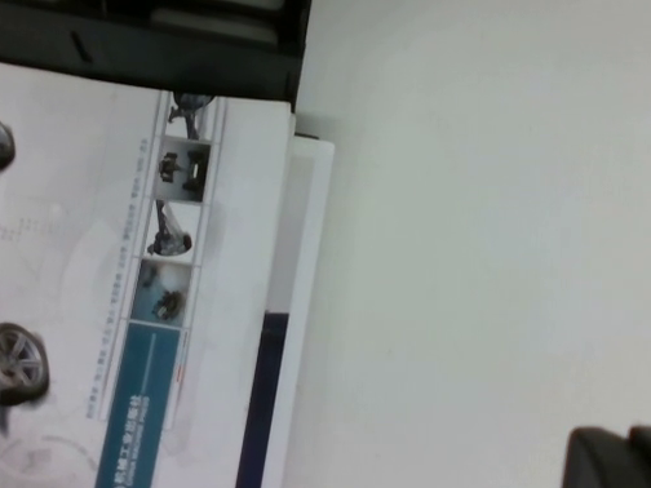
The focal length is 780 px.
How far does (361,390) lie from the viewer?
1.170ft

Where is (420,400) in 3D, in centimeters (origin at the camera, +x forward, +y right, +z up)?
(35.9, 4.4, -7.2)

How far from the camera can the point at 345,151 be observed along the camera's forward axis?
1.255 ft

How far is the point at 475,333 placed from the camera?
0.369m

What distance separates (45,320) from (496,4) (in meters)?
0.269

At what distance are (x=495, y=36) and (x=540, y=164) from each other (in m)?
0.070

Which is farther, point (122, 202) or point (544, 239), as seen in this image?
point (544, 239)

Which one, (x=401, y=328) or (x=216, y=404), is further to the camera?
(x=401, y=328)

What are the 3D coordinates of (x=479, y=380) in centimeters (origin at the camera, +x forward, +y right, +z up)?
(36.4, 7.2, -6.3)

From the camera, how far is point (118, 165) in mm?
329

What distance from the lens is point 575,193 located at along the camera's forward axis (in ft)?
1.283

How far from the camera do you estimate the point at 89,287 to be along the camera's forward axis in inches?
12.50

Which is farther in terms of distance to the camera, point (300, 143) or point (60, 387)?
point (300, 143)

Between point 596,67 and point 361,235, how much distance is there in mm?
152

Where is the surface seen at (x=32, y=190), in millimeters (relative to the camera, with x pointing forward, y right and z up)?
(325, -121, 22)

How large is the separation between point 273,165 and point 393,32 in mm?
119

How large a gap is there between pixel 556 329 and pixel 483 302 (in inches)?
1.44

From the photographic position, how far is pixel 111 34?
295mm

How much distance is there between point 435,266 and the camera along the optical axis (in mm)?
374

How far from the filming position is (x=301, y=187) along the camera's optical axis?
354 mm

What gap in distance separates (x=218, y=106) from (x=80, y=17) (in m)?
0.066
